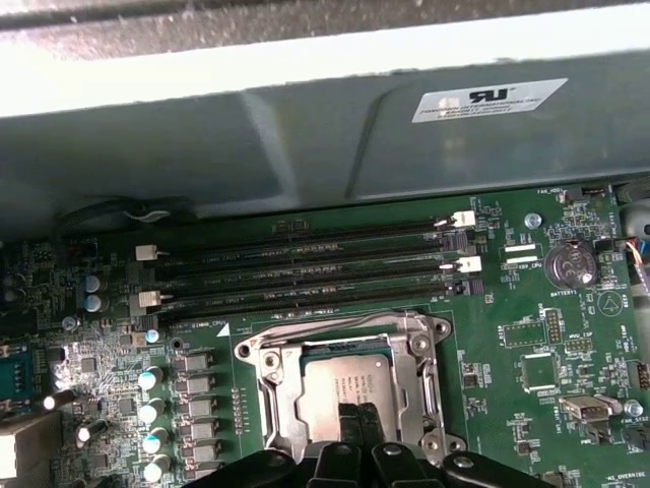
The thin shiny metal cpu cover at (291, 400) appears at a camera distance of 18.3cm.
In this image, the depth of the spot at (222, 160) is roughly 12.2cm.
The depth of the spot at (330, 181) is 15.0cm.
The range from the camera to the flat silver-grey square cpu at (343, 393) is 18.2cm.
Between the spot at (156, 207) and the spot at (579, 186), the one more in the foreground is the spot at (156, 207).
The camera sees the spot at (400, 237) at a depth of 19.3cm.
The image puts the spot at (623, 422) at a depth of 19.0cm.
